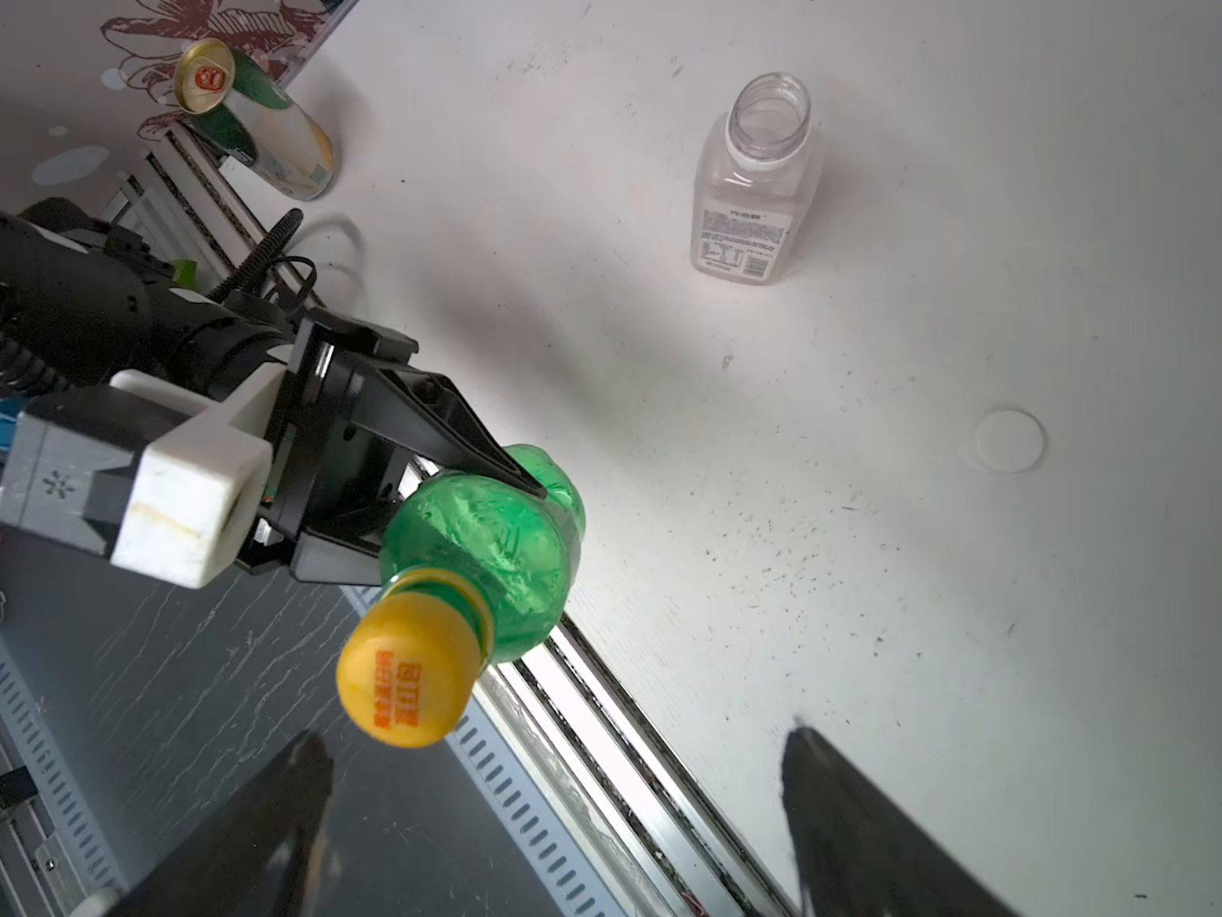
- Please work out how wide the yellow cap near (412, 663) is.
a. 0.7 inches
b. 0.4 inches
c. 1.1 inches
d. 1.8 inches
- c
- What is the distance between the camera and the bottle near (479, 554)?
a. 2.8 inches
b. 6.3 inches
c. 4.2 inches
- b
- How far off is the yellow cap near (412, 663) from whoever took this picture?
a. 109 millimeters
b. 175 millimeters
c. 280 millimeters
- a
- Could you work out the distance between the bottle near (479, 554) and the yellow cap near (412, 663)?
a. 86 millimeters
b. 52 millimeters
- b
